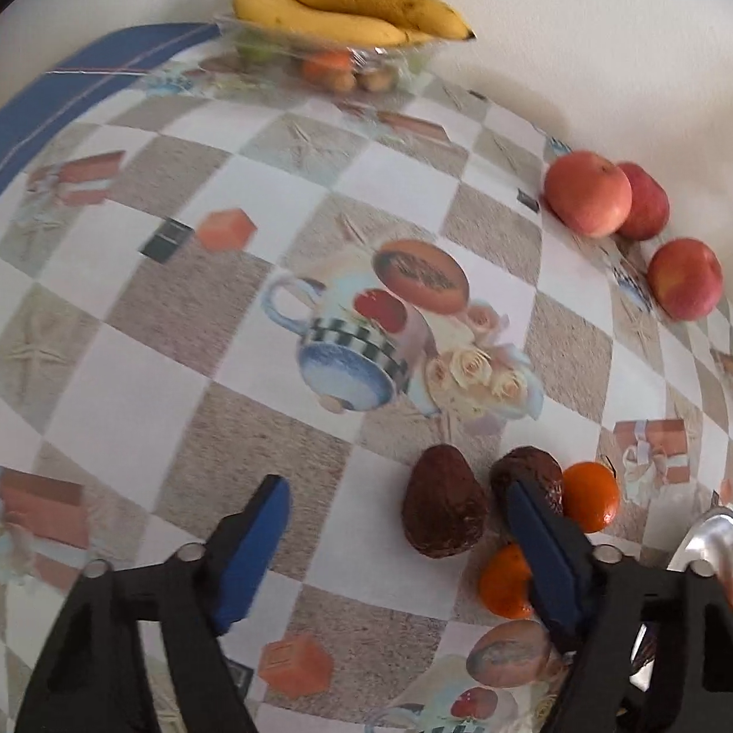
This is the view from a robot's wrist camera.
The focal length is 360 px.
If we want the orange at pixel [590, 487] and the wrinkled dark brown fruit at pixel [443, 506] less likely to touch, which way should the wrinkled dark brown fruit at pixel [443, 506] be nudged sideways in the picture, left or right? Left.
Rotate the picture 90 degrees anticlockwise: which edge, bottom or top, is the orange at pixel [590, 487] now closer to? Top.
